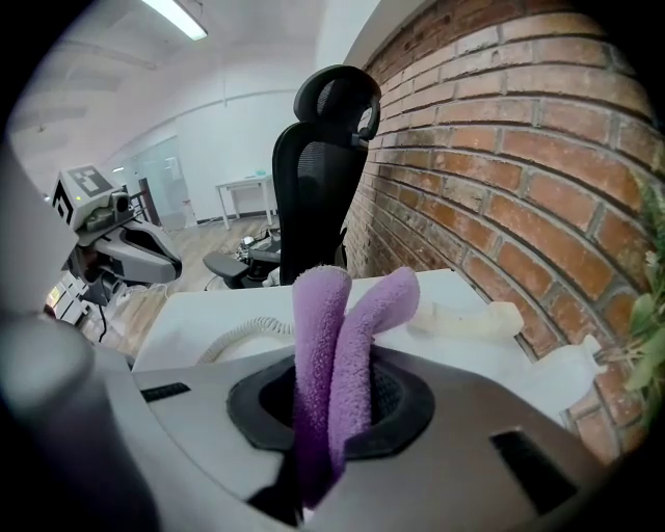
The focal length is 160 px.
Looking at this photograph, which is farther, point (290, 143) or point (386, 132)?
point (386, 132)

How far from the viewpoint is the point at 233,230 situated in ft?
7.412

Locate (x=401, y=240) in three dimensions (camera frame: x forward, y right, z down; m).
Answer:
(0.510, 0.231, -0.083)

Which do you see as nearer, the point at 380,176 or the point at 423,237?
the point at 423,237

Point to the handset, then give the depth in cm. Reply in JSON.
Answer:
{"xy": [468, 323], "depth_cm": 17.4}

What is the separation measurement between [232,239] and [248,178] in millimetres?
1002

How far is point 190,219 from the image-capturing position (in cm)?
245.6

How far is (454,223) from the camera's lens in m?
0.290

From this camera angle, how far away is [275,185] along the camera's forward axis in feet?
0.887

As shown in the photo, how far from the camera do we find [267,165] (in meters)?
2.269

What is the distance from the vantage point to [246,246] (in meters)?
1.722

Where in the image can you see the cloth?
(338,344)

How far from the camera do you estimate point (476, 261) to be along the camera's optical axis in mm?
245

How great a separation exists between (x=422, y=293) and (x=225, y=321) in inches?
12.45

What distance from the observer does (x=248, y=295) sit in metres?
0.240

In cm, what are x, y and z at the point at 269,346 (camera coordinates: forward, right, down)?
(17.3, -8.0, 10.1)

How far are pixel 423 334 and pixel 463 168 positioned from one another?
32.8cm

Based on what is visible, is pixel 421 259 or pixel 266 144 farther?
pixel 266 144

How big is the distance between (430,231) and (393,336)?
31.2 cm
